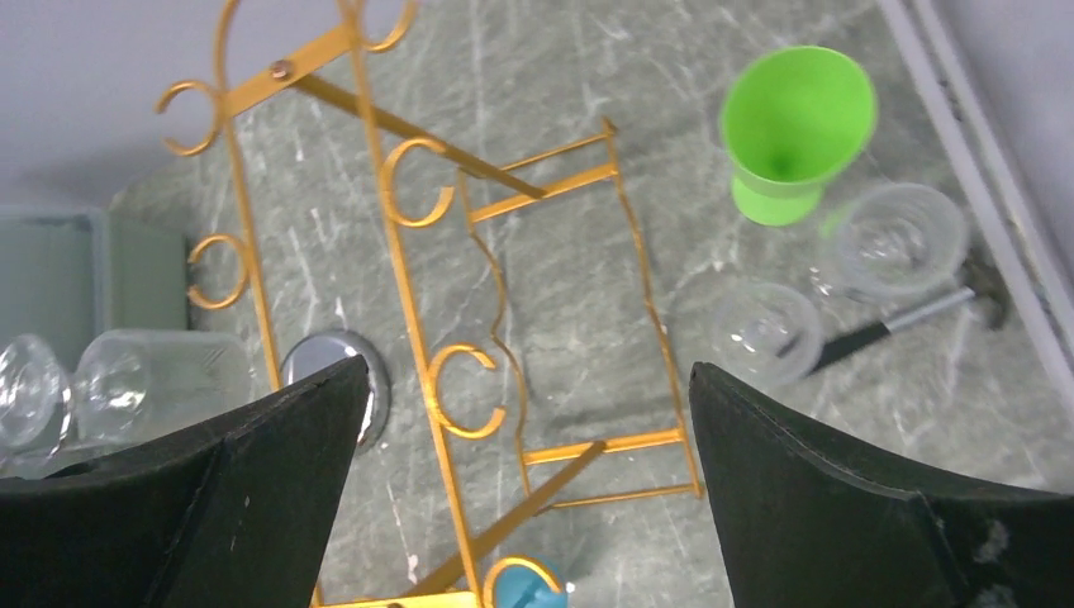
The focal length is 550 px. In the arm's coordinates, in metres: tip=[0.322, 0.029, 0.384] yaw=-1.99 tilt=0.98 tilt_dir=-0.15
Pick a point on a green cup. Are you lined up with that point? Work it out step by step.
Green cup: at (799, 107)
Going straight down, the gripper lands at: (695, 345)
Offset right in the image ~ 0.085 m
Offset up in the image ~ 0.161 m
Image right, in the arm's axes = (cos(yaw), sin(yaw)) = (cos(-1.99), sin(-1.99)) = (-0.407, -0.913)
Image up, in the arm's axes = (-sin(yaw), cos(yaw)) = (0.913, -0.407)
Move = offset right * image right + offset up * image up = 0.085 * (-0.407, -0.913) + 0.161 * (0.913, -0.407) = (0.112, -0.143) m
Target = tip + move = (0.322, 0.029) + (0.112, -0.143) = (0.434, -0.114) m
Distance to move = sqrt(0.112**2 + (-0.143)**2) = 0.182 m
Lined up (within 0.02 m)? 0.182 >= 0.02, so no
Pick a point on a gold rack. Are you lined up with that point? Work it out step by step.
Gold rack: at (289, 75)
Going straight down, the gripper lands at: (695, 345)
Offset right in the image ~ -0.129 m
Offset up in the image ~ 0.122 m
Image right, in the arm's axes = (cos(yaw), sin(yaw)) = (cos(-1.99), sin(-1.99)) = (-0.407, -0.913)
Image up, in the arm's axes = (-sin(yaw), cos(yaw)) = (0.913, -0.407)
Move = offset right * image right + offset up * image up = -0.129 * (-0.407, -0.913) + 0.122 * (0.913, -0.407) = (0.164, 0.068) m
Target = tip + move = (0.322, 0.029) + (0.164, 0.068) = (0.486, 0.097) m
Distance to move = sqrt(0.164**2 + 0.068**2) = 0.178 m
Lined up (within 0.02 m)? 0.178 >= 0.02, so no
